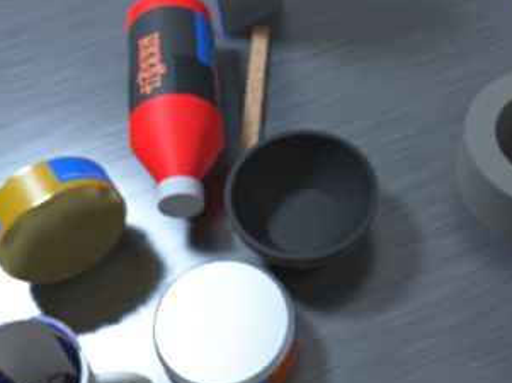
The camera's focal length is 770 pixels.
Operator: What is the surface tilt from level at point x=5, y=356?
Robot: 84°
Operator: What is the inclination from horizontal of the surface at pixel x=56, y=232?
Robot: 90°
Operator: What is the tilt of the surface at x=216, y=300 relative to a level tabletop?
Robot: 0°
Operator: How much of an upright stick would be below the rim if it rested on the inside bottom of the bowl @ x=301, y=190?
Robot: 0.037 m
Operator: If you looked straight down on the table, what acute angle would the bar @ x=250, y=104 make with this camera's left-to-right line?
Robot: 86°
